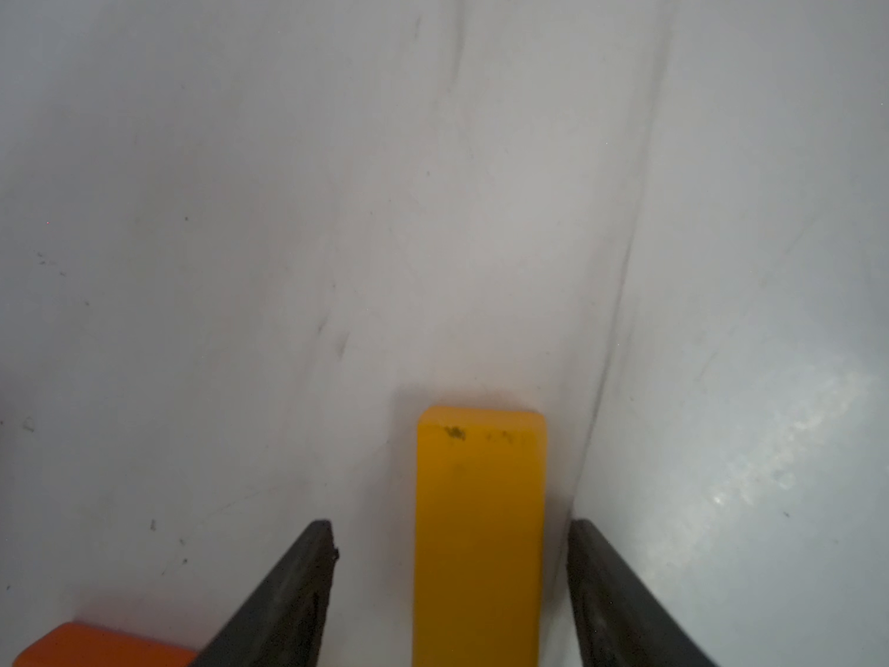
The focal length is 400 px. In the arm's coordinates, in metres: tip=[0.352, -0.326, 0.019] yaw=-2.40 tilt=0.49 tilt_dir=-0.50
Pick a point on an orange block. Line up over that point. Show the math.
Orange block: at (77, 654)
Where the gripper would land: (452, 544)
Error right in the picture ≈ -0.107 m
Error up in the picture ≈ -0.037 m
Picture right, in the arm's axes = (cos(yaw), sin(yaw)) = (cos(-2.40), sin(-2.40)) = (-0.737, -0.675)
Picture up, in the arm's axes = (-sin(yaw), cos(yaw)) = (0.675, -0.737)
Move = error right × picture right + error up × picture up = -0.107 × (-0.737, -0.675) + (-0.037) × (0.675, -0.737) = (0.054, 0.099) m
Goal = tip + move = (0.352, -0.326) + (0.054, 0.099) = (0.406, -0.227) m
Distance to move = √(0.054² + 0.099²) = 0.113 m
Lined up before moving (within 0.02 m)? 0.113 ≥ 0.02, so no
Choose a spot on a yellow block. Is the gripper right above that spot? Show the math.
Yellow block: at (482, 451)
Where the gripper would land: (452, 544)
Error right in the picture ≈ 0.008 m
Error up in the picture ≈ 0.025 m
Picture right, in the arm's axes = (cos(yaw), sin(yaw)) = (cos(-2.40), sin(-2.40)) = (-0.737, -0.675)
Picture up, in the arm's axes = (-sin(yaw), cos(yaw)) = (0.675, -0.737)
Move = error right × picture right + error up × picture up = 0.008 × (-0.737, -0.675) + 0.025 × (0.675, -0.737) = (0.011, -0.024) m
Goal = tip + move = (0.352, -0.326) + (0.011, -0.024) = (0.363, -0.350) m
Distance to move = √(0.011² + (-0.024)²) = 0.026 m
Lined up (within 0.02 m)? 0.026 ≥ 0.02, so no
